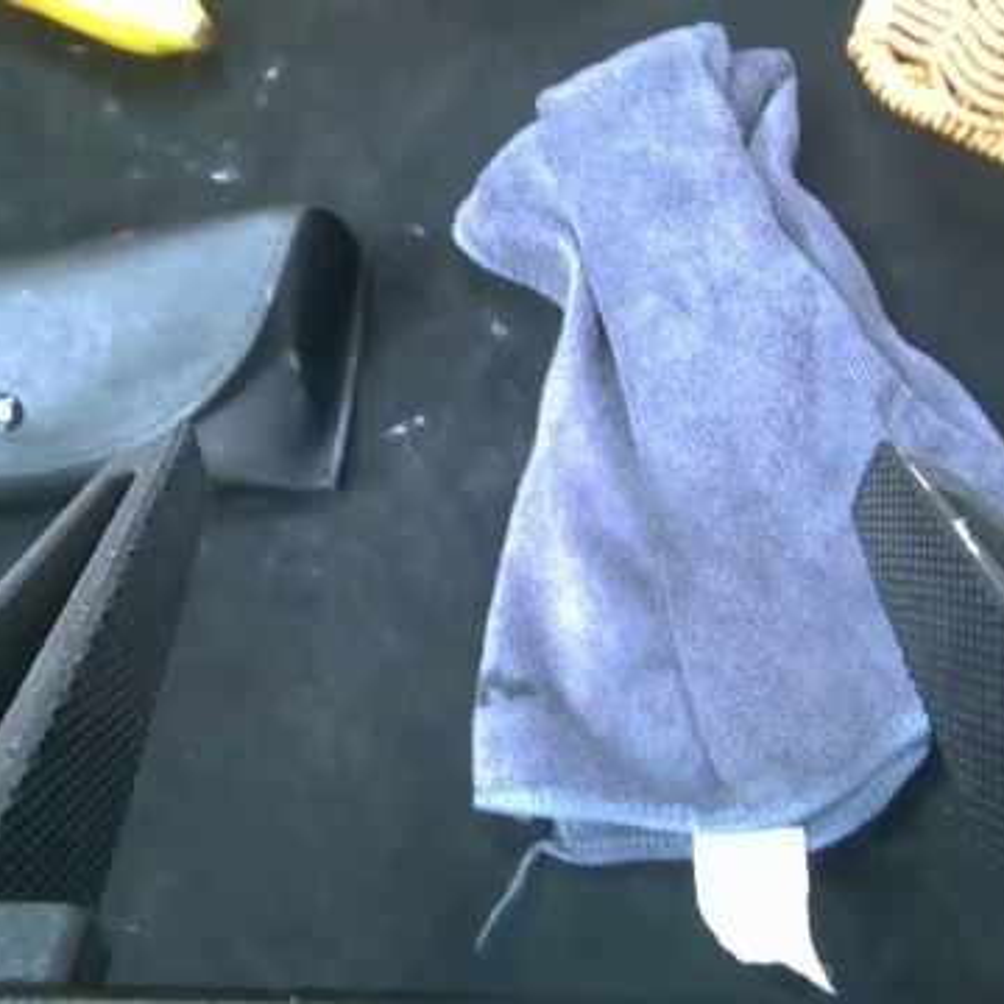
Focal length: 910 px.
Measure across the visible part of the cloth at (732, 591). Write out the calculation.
True size ≈ 17.2 cm
Opposite edges: (477, 184), (871, 812)
Apparent size = √((871 − 477)² + (812 − 184)²) = 741 px
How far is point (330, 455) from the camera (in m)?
0.245
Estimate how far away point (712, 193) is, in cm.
19.5
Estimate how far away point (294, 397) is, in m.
0.233
